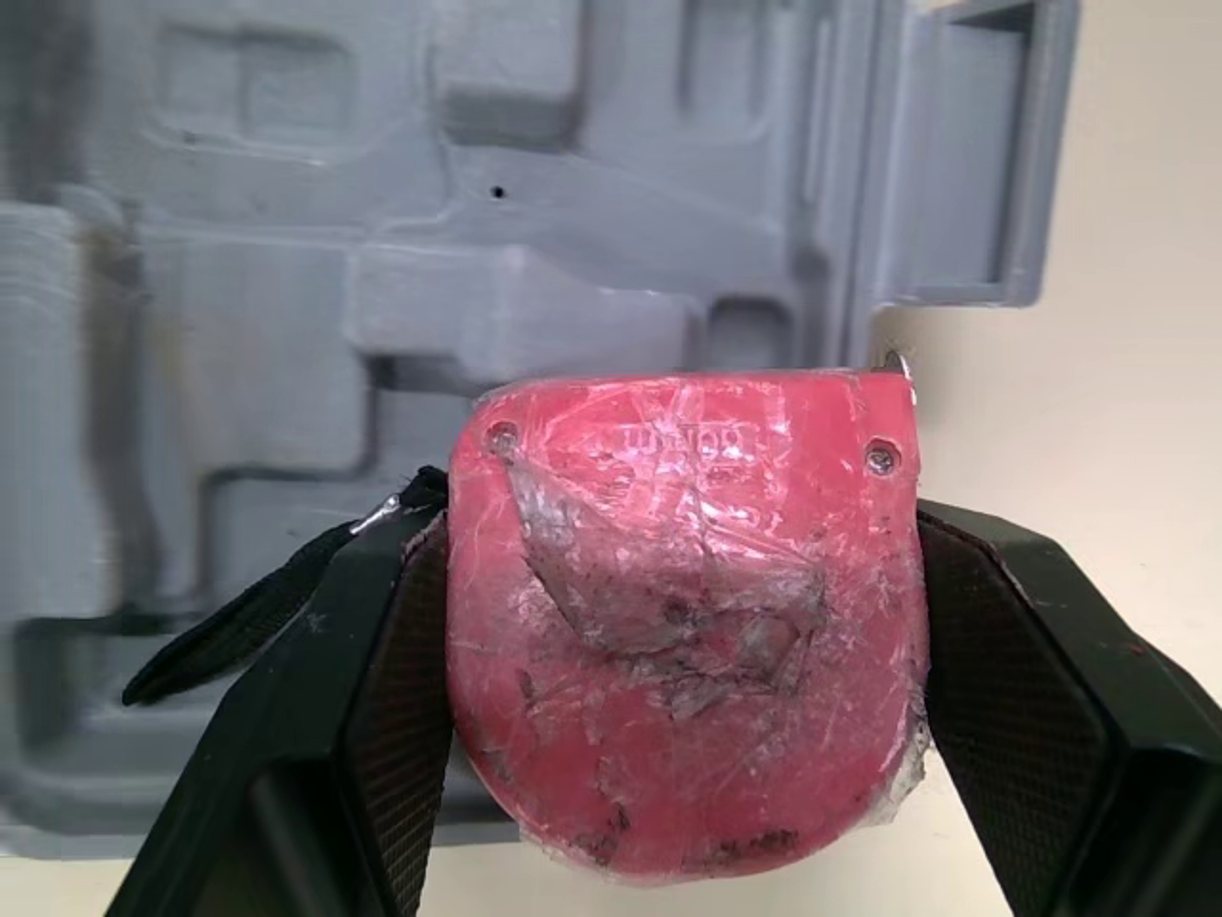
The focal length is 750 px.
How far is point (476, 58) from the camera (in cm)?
10.1
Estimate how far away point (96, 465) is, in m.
0.097
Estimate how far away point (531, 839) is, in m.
0.079
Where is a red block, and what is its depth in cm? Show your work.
Location: (690, 650)
Opposite edges: (677, 378), (696, 876)
Apparent span = sqrt((696 - 677)**2 + (876 - 378)**2) = 498 px
Actual span ~ 5.4 cm
Depth = focal length * actual span / apparent span = 750 * 5.4 / 498 = 8.1 cm
